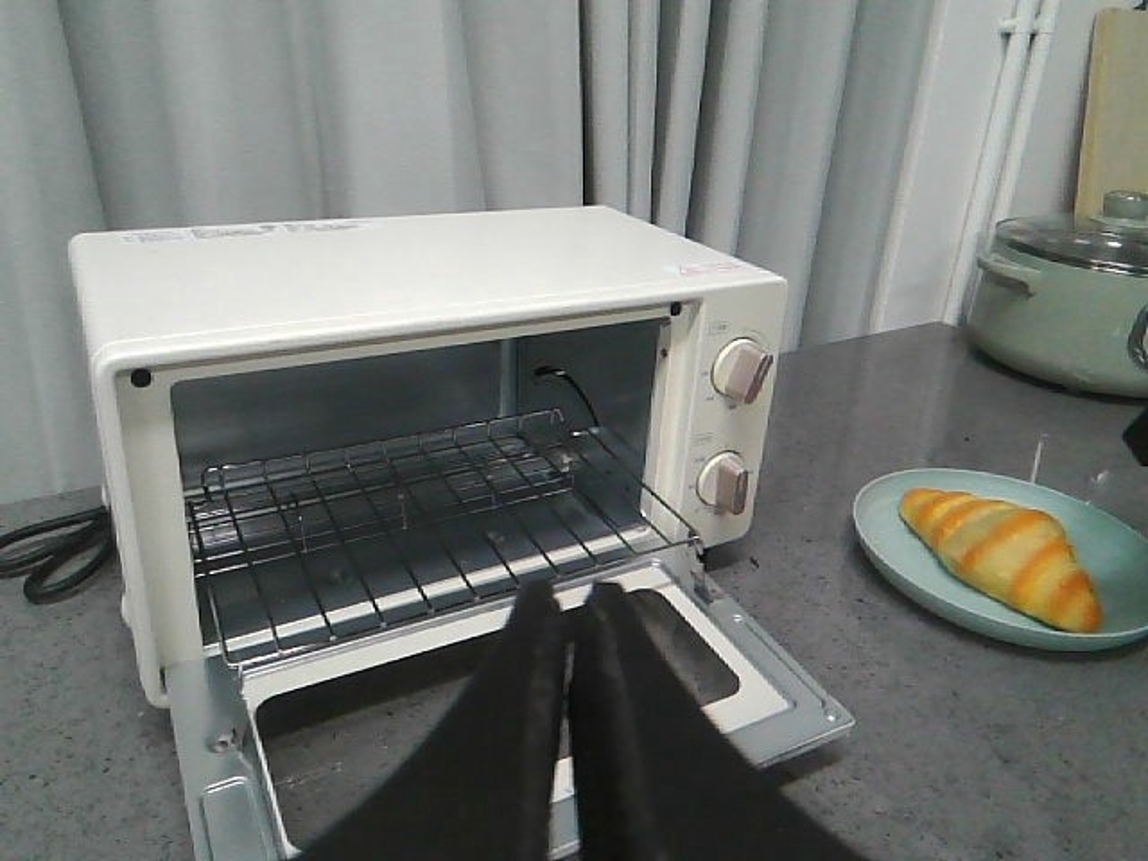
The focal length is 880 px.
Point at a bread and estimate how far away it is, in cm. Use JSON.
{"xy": [1010, 551], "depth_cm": 55.8}
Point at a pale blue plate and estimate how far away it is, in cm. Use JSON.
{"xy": [1109, 547], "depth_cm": 61.3}
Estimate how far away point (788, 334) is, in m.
0.977
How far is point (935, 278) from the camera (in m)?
1.077
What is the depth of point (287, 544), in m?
0.506
